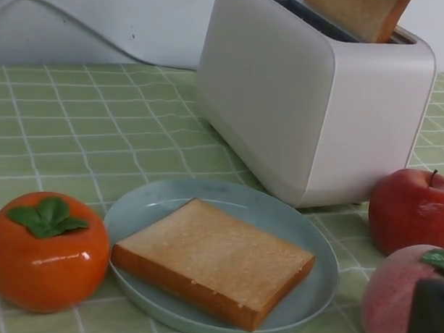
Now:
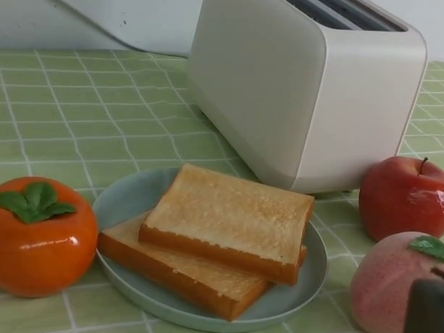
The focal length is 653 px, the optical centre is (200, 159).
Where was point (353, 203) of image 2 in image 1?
[363, 216]
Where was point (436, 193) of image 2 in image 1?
out of view
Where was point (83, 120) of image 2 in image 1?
[93, 134]
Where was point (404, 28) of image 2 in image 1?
[412, 41]
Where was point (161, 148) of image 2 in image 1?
[170, 162]
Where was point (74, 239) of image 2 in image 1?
[86, 255]
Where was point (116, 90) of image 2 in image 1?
[125, 103]
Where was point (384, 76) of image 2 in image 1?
[393, 89]
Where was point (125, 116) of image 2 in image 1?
[134, 129]
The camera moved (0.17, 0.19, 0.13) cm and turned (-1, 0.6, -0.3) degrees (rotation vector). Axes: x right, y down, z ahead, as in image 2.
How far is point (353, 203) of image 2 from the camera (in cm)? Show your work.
Same point in image 1: (363, 216)
Lens distortion: small
Corrected for the turn = (363, 216) rotated by (1, -0.6, 0.3) degrees = (355, 205)
Parallax in x = 355 - 353 = 2 px, too small to triangulate
Estimated depth: about 62.1 cm
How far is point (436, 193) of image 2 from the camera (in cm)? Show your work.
Same point in image 1: out of view, so can't triangulate
Estimated depth: about 52.6 cm
